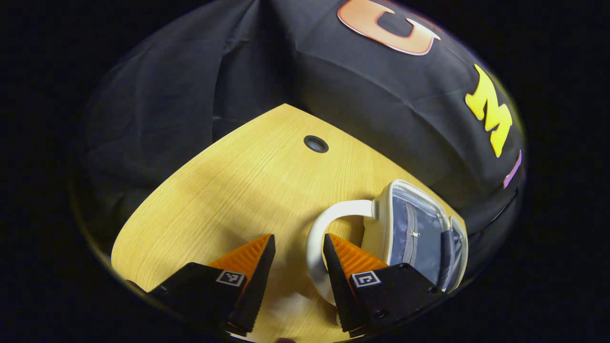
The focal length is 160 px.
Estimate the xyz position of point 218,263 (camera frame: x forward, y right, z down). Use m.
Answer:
(0.075, -0.058, 0.070)

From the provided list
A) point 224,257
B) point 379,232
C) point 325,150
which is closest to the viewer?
point 224,257

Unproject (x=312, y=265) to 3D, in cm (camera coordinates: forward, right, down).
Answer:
(10.8, 0.7, 8.8)

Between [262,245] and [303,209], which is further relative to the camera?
[303,209]

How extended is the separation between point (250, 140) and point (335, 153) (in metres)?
0.167

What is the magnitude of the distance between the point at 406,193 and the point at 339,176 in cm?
11.9

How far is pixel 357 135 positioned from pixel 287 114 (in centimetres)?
19.9

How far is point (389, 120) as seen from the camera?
33.3 cm

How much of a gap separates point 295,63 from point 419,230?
47.5cm

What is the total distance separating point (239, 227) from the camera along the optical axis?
13.7cm

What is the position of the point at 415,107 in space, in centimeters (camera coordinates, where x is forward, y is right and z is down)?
(28.0, 28.8, -19.3)

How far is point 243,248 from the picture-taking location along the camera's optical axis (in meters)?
0.102

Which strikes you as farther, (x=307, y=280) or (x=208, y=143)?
(x=208, y=143)

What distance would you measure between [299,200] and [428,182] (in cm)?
49.9

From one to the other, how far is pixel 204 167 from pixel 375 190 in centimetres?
29.0

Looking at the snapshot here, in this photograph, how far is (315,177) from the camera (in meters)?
0.230

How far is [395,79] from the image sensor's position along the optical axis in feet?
0.821

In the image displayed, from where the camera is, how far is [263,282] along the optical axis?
0.075 metres

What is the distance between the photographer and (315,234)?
0.424 feet

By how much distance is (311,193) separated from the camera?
0.678 feet

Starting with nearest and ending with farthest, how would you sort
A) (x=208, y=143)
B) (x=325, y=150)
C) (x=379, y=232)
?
(x=379, y=232) → (x=325, y=150) → (x=208, y=143)

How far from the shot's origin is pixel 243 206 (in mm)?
154
